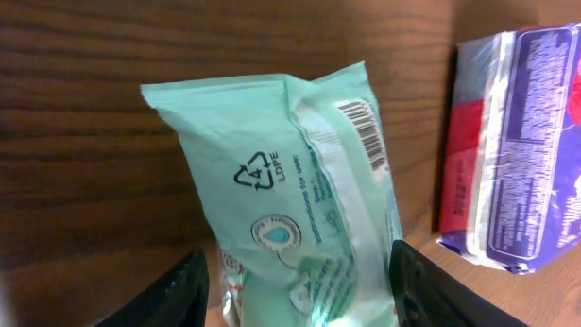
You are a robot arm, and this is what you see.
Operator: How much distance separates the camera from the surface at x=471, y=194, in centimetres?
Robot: 16.3 cm.
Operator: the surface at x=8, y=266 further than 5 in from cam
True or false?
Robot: False.
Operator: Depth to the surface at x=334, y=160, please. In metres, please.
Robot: 0.087 m.
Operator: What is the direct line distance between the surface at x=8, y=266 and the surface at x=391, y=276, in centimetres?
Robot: 9.3 cm.
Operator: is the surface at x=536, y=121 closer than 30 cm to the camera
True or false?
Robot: True.
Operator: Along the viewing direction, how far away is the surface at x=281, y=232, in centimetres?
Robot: 8.3 cm.
